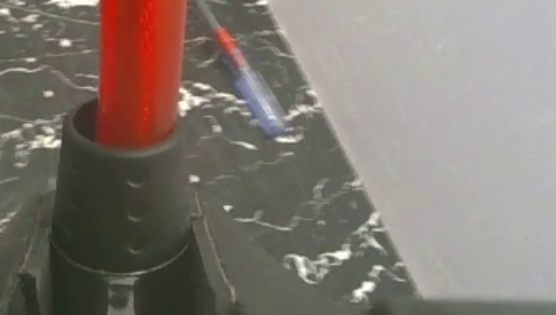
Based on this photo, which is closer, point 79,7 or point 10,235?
point 10,235

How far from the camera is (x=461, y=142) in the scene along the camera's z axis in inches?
24.31

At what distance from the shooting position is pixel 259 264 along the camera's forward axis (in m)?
0.10

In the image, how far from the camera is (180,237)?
0.385ft

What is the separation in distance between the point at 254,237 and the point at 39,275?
43.6cm

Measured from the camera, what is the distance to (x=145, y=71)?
9.7cm

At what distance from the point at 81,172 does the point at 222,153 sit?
1.461 ft

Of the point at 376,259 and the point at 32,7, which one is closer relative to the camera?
the point at 32,7

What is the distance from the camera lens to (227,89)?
58.6cm

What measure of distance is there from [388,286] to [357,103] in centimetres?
16.3

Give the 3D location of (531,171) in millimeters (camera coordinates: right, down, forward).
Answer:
(191, 9, 592)

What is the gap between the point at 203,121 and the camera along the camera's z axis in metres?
0.55

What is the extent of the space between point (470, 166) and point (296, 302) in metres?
0.55

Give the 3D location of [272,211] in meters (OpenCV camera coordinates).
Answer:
(-0.007, 0.042, 0.564)

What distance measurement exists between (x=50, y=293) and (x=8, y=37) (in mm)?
372

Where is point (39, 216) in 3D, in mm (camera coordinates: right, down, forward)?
(-42, 10, 118)

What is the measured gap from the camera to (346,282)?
0.59m

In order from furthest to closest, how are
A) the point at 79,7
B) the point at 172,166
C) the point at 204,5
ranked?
1. the point at 204,5
2. the point at 79,7
3. the point at 172,166

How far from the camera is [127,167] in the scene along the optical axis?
0.338 feet

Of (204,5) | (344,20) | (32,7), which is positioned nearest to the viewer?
(32,7)

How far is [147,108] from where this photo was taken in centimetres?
10.0

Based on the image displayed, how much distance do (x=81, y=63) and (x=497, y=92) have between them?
329 mm
